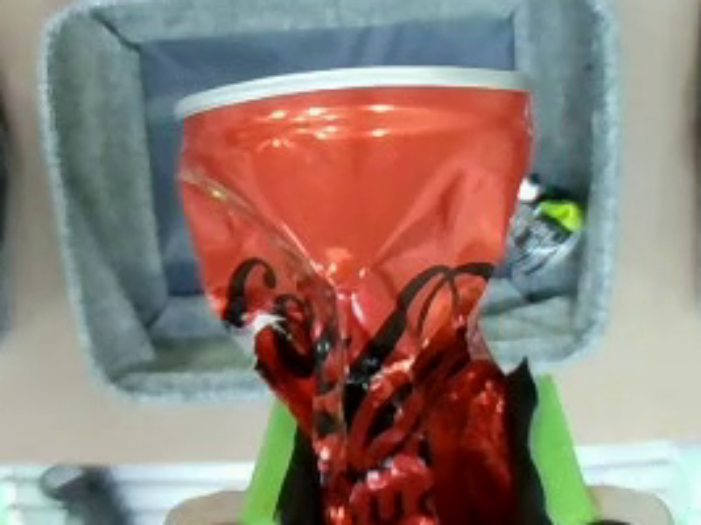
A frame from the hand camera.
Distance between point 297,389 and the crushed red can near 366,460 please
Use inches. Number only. 0.6
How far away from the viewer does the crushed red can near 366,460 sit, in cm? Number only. 13.5
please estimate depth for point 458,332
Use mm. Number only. 138
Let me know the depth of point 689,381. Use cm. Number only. 60.8
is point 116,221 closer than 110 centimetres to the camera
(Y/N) Y
